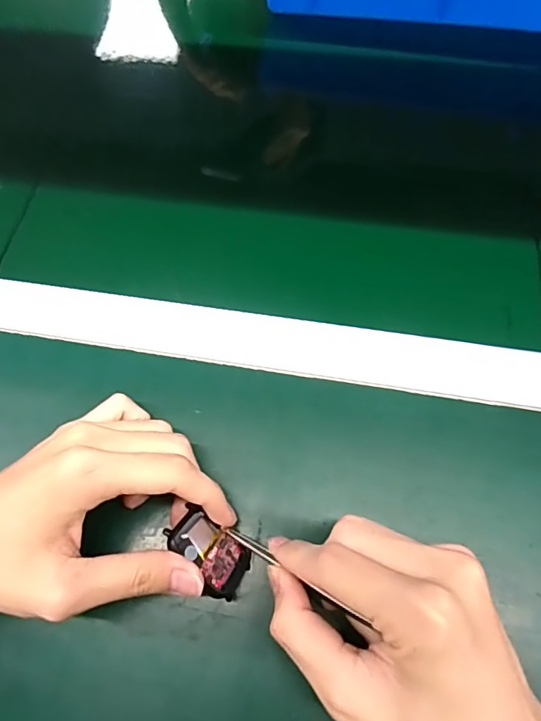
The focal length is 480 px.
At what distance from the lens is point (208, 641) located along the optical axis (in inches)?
10.22

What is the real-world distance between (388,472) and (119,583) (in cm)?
16.1

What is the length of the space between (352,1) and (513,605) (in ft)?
1.740

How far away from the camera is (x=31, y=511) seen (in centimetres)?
22.2

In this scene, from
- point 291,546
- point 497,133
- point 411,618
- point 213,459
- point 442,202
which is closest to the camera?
point 411,618

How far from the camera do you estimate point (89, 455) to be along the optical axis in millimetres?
227

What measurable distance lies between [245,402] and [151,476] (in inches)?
3.50

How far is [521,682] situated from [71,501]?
214 mm

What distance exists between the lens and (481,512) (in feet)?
0.934

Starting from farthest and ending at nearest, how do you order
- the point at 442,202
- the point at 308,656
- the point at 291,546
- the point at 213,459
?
the point at 442,202 → the point at 213,459 → the point at 291,546 → the point at 308,656

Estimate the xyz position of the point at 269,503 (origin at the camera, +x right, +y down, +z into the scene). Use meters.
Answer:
(-0.001, 0.085, 0.286)

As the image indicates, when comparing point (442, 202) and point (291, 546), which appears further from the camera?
point (442, 202)

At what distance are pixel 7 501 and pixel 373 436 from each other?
0.205 m

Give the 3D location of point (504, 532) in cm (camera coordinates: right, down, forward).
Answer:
(13.3, 9.8, 28.0)

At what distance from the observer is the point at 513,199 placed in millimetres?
904

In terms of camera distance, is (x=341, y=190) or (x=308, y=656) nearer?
(x=308, y=656)

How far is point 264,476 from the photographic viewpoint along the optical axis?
0.291 meters

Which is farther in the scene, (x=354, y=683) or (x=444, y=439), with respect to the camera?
(x=444, y=439)

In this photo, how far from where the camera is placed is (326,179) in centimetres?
101.3

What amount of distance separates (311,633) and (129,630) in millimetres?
106

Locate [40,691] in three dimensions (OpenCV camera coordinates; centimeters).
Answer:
(-12.0, 17.1, 25.1)

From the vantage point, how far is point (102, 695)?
0.817 ft

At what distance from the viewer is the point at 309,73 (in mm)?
850
